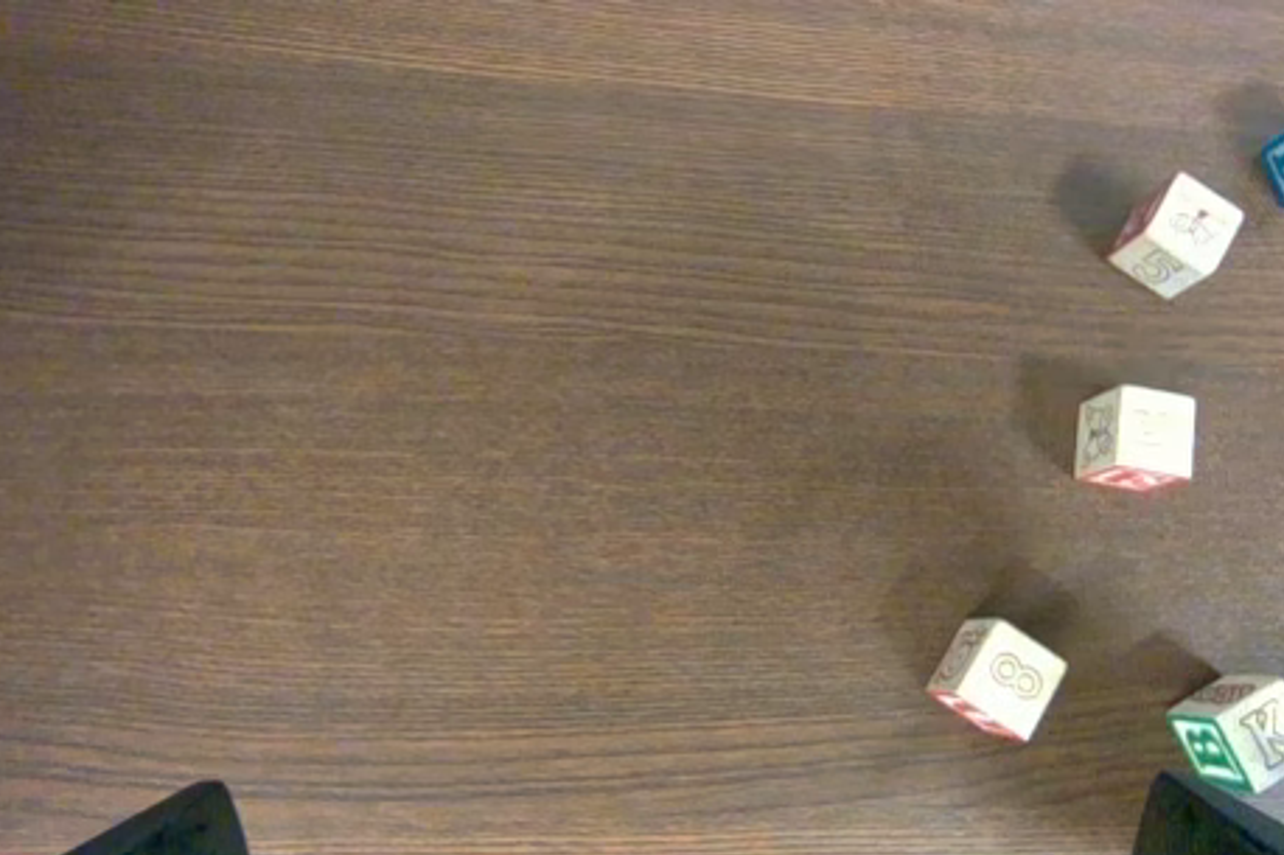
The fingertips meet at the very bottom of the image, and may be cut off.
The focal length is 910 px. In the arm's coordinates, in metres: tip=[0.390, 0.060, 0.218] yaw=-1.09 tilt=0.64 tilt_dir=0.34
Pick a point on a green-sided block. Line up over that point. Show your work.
Green-sided block: at (1246, 733)
Going straight down, the gripper lands at: (622, 717)
Offset right in the image ≈ 0.216 m
Offset up in the image ≈ -0.002 m
Image right, in the arm's axes = (cos(yaw), sin(yaw)) = (cos(-1.09), sin(-1.09)) = (0.462, -0.887)
Image up, in the arm's axes = (-sin(yaw), cos(yaw)) = (0.887, 0.462)
Move = offset right × image right + offset up × image up = 0.216 × (0.462, -0.887) + (-0.002) × (0.887, 0.462) = (0.098, -0.193) m
New position = tip + move = (0.390, 0.060) + (0.098, -0.193) = (0.488, -0.133) m
Length of the move = √(0.098² + (-0.193)²) = 0.216 m
Lined up already (within 0.02 m)? 0.216 ≥ 0.02, so no
